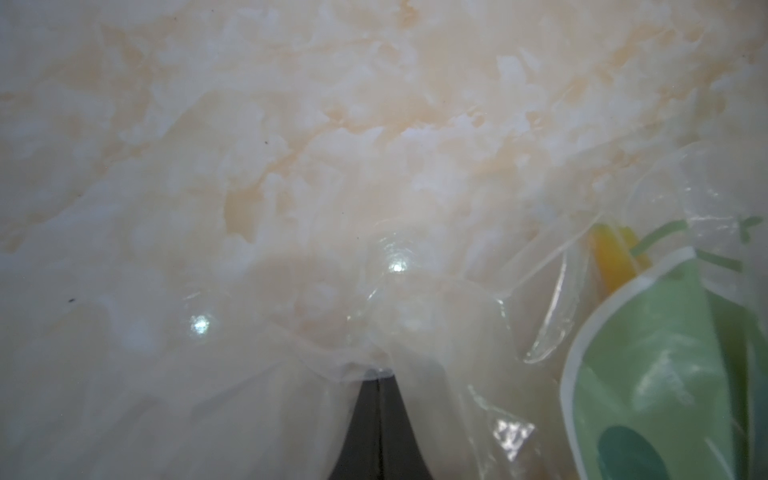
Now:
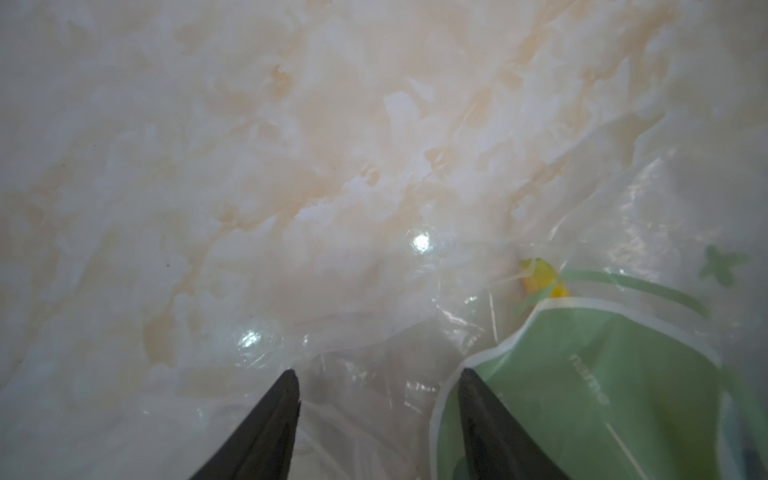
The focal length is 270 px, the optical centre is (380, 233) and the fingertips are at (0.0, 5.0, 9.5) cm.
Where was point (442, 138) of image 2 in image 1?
[542, 105]
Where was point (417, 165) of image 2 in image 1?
[518, 121]
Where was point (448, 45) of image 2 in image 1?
[556, 32]
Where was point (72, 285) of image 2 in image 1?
[157, 133]
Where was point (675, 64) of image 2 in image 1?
[731, 104]
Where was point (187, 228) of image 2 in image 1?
[293, 113]
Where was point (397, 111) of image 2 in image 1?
[507, 71]
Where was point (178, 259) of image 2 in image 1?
[278, 140]
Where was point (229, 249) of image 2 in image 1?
[332, 144]
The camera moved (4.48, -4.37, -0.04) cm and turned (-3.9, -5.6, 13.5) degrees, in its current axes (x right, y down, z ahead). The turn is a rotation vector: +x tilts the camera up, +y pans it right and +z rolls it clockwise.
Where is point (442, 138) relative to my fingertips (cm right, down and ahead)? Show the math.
In image 1: (542, 105)
Lens distortion: small
Without the rotation = (542, 105) rotated by (3.9, 5.6, -13.5) degrees = (546, 31)
Parallax in y = 31 - 138 = -107 px
Pixels from centre = 31 - 233 = -202 px
Depth = (focal length * move down - pixels from centre * move ahead) / parallax = (270 * (-4.37) - (-202) * (-0.04)) / (-107) = (-1179.9 - 8.08) / (-107) = -1187.98 / (-107) = 11.1 cm
Right of the camera ≈ 2.5 cm
Down from the camera ≈ -3.7 cm
From the fingertips = (right, down, depth) - fingertips = (2.5, -3.7, 11.1) - (0.0, 5.0, 9.5) = (2.5, -8.7, 1.6) cm
Would the fingertips close on that exact spot? no
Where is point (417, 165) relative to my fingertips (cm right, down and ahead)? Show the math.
In image 1: (518, 121)
Lens distortion: small
Without the rotation = (518, 121) rotated by (3.9, 5.6, -13.5) degrees = (523, 57)
Parallax in y = 57 - 165 = -108 px
Pixels from centre = 57 - 233 = -176 px
Depth = (focal length * move down - pixels from centre * move ahead) / parallax = (270 * (-4.37) - (-176) * (-0.04)) / (-108) = (-1179.9 - 7.04) / (-108) = -1186.94 / (-108) = 11.0 cm
Right of the camera ≈ 1.5 cm
Down from the camera ≈ -2.6 cm
From the fingertips = (right, down, depth) - fingertips = (1.5, -2.6, 11.0) - (0.0, 5.0, 9.5) = (1.5, -7.6, 1.5) cm
Would the fingertips close on that exact spot? no
